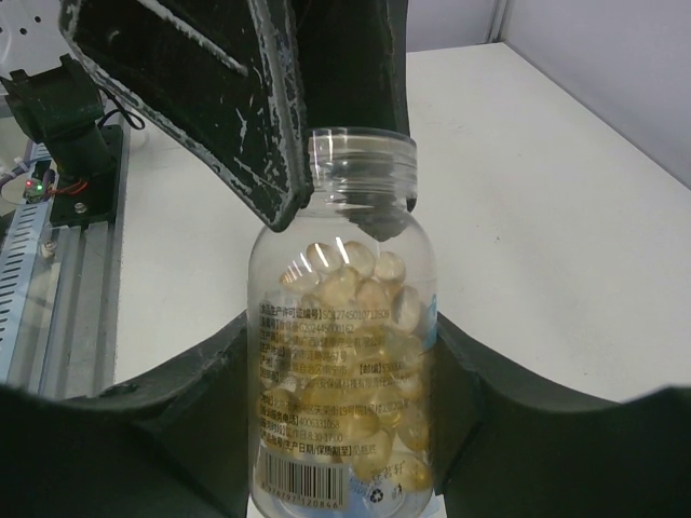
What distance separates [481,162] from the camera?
0.576 meters

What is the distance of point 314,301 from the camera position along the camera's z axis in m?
0.093

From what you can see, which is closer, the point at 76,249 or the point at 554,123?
the point at 76,249

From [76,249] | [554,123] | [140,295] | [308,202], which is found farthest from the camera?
[554,123]

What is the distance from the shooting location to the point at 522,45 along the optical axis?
2.755 ft

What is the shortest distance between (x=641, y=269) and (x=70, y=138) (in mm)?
660

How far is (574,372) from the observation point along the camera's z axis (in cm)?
37.2

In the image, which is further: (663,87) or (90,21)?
(663,87)

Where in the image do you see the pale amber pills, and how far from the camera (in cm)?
(346, 286), 9.3 cm

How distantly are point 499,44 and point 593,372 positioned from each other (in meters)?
0.722

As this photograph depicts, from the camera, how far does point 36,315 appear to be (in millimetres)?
400

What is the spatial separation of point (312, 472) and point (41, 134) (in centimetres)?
51.9

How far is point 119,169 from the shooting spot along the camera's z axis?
539 mm

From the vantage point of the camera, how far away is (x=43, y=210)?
0.495 m

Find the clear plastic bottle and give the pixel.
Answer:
(343, 367)

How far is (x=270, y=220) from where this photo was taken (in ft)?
0.307

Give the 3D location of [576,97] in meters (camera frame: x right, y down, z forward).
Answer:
(0.405, -0.291, 0.736)

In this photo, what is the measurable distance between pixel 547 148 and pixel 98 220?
60.4cm

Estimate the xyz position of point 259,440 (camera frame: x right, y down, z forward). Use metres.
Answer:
(-0.021, 0.044, 0.102)
